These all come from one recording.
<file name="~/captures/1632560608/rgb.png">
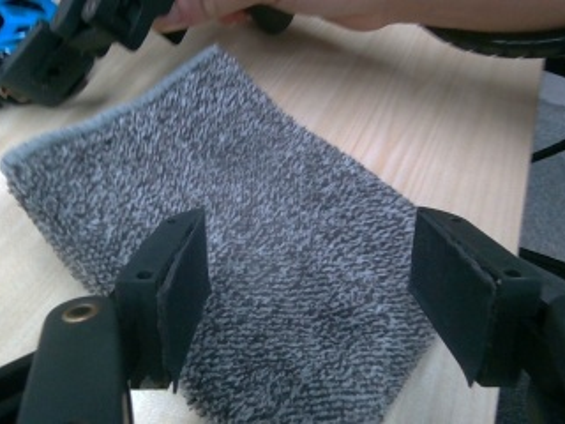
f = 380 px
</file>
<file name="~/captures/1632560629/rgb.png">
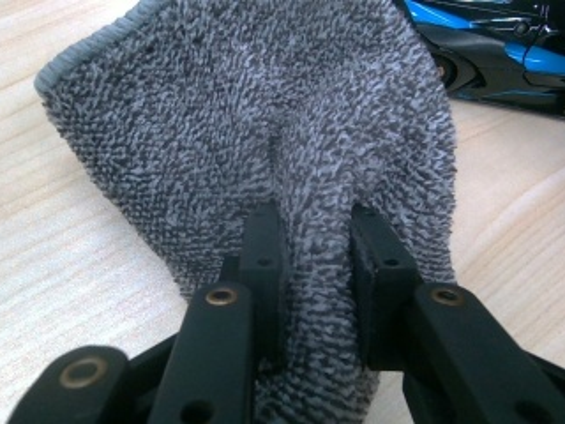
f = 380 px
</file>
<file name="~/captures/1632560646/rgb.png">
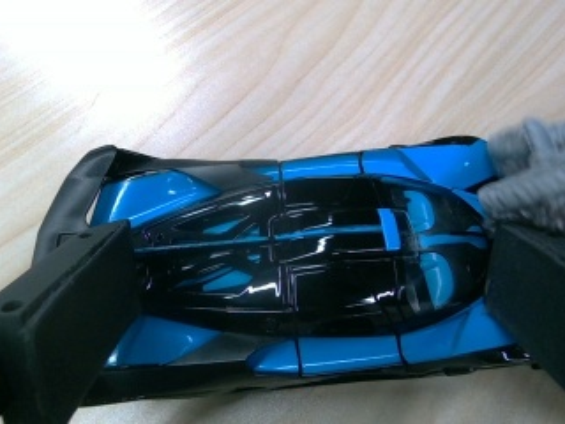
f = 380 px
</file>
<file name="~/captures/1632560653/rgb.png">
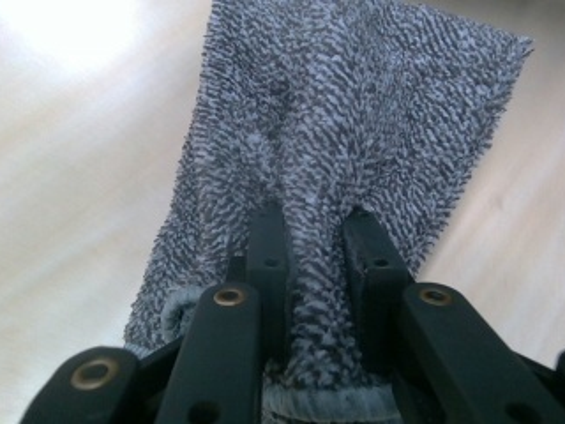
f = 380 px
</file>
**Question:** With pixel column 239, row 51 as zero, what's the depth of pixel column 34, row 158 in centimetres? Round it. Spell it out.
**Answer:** five centimetres

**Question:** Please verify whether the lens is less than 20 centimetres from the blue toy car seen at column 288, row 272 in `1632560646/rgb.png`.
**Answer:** yes

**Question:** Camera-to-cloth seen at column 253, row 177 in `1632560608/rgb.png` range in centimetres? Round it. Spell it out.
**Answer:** seventeen centimetres

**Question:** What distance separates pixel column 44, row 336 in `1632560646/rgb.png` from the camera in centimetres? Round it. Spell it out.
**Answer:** six centimetres

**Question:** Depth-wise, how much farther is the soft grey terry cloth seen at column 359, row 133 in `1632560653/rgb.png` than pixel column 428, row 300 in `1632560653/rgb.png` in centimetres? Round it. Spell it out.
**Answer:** three centimetres

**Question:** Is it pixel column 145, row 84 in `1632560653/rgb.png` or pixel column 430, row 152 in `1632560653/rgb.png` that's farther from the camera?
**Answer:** pixel column 145, row 84 in `1632560653/rgb.png`

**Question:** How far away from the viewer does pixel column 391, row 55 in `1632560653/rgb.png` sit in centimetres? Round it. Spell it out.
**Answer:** twelve centimetres

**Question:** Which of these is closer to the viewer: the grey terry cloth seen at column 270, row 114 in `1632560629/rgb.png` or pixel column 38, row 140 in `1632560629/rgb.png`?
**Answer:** the grey terry cloth seen at column 270, row 114 in `1632560629/rgb.png`

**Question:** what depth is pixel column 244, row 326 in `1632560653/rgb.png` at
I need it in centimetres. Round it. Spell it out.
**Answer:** six centimetres

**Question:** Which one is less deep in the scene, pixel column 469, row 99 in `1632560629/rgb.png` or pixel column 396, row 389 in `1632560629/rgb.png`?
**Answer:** pixel column 396, row 389 in `1632560629/rgb.png`

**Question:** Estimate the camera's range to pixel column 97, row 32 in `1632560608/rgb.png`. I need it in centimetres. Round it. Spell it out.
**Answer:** fourteen centimetres

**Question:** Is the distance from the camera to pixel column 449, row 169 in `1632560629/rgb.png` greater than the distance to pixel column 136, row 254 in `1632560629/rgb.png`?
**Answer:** no

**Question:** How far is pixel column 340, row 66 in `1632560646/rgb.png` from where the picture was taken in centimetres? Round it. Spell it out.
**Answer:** seventeen centimetres

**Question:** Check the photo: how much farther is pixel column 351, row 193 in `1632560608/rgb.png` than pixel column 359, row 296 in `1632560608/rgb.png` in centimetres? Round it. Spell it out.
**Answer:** three centimetres

